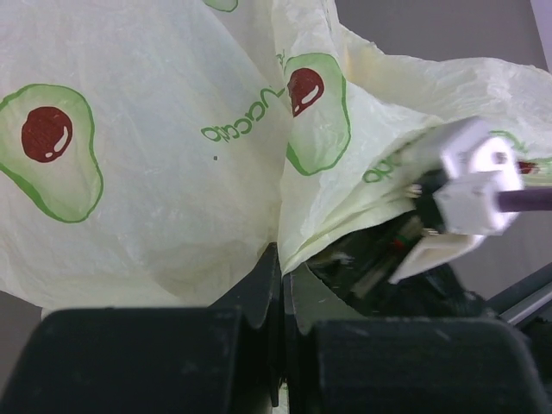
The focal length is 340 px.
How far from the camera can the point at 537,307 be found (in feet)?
1.603

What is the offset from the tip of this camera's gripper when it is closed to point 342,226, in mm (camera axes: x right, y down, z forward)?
(24, -12, -15)

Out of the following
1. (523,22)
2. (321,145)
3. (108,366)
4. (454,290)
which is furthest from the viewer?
(523,22)

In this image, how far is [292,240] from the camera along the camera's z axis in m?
0.120

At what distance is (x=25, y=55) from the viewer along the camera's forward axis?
8.66 inches

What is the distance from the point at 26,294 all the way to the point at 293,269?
0.620 feet

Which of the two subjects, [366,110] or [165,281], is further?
[165,281]

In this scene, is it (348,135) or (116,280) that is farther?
(116,280)

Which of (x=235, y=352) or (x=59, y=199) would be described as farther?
(x=59, y=199)

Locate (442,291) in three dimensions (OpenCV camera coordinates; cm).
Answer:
(9.2, 4.8, 19.1)

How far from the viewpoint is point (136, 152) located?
0.214m

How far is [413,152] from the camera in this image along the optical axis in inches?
5.63

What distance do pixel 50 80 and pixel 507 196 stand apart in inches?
10.59

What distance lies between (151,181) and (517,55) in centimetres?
63.2

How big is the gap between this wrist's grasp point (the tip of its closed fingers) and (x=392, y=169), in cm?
5.9

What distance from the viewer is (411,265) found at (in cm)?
17.7

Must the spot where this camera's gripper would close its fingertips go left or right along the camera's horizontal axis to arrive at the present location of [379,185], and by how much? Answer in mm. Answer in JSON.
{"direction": "right", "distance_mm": 40}

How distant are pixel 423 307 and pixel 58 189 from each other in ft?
0.760

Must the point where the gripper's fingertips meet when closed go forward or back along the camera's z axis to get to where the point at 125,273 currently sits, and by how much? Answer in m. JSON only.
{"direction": "forward", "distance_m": 0.058}

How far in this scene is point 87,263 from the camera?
0.207 m

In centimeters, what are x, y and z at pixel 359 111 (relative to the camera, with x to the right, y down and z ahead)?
(3.4, -4.1, 14.5)

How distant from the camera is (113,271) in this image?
0.678 feet

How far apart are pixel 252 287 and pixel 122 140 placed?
165 millimetres

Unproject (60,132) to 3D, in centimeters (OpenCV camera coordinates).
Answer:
(-14.1, -4.8, 21.4)

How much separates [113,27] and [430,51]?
39.8cm

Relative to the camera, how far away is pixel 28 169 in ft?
0.682

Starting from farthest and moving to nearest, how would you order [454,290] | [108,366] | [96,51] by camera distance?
[96,51]
[454,290]
[108,366]
